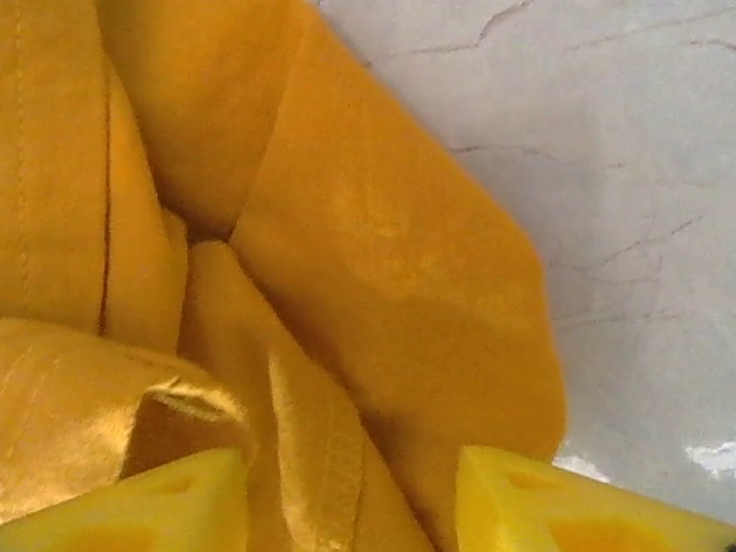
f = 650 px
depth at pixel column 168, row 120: 133 mm
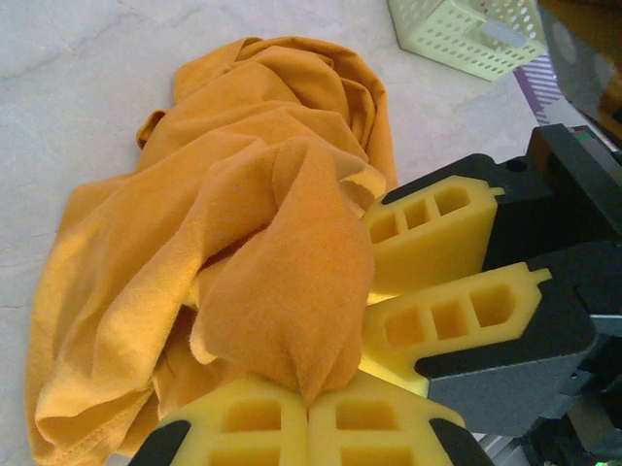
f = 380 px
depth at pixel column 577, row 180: 103 mm
